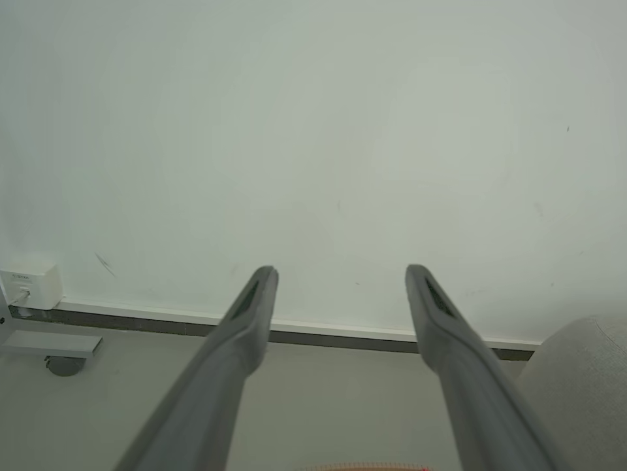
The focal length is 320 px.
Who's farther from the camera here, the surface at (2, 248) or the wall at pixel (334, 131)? The surface at (2, 248).
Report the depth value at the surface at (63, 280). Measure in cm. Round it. 72 cm.
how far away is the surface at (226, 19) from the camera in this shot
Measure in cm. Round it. 52 cm.
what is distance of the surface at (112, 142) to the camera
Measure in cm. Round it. 60 cm.
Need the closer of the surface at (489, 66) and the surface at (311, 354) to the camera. The surface at (489, 66).
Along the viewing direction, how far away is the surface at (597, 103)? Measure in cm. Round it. 56 cm.
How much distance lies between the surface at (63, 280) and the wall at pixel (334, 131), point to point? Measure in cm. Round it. 67 cm.
